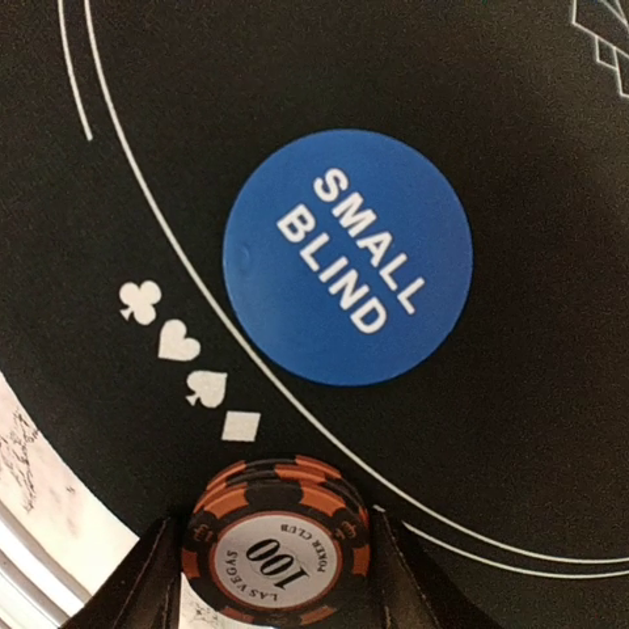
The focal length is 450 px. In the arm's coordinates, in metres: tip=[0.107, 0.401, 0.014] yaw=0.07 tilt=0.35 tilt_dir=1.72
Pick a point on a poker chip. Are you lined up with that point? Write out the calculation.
Poker chip: pixel (275, 553)
Where the gripper would land: (274, 539)
Error right in the picture: about 0.000 m
Error up in the picture: about 0.004 m
Picture right, in the arm's axes = (cos(yaw), sin(yaw)) = (cos(0.07), sin(0.07)) = (0.998, 0.070)
Picture up, in the arm's axes = (-sin(yaw), cos(yaw)) = (-0.070, 0.998)
Move = error right * picture right + error up * picture up = 0.000 * (0.998, 0.070) + 0.004 * (-0.070, 0.998) = (0.000, 0.004) m
Goal = tip + move = (0.107, 0.401) + (0.000, 0.004) = (0.107, 0.405) m
Distance to move = sqrt(0.000^2 + 0.004^2) = 0.004 m
Lined up (within 0.02 m)? 0.004 < 0.02, so yes
